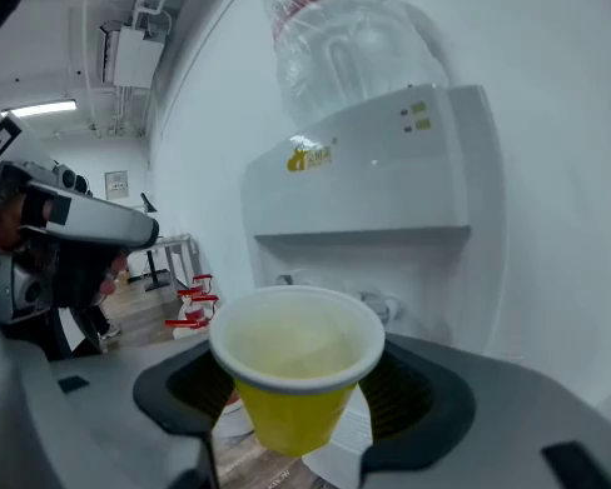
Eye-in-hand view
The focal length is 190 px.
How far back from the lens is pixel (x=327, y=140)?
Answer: 145 mm
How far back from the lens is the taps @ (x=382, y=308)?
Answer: 182 mm
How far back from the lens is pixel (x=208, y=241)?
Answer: 1123 mm
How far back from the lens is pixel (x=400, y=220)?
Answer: 123 mm
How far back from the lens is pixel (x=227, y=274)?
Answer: 1023 mm
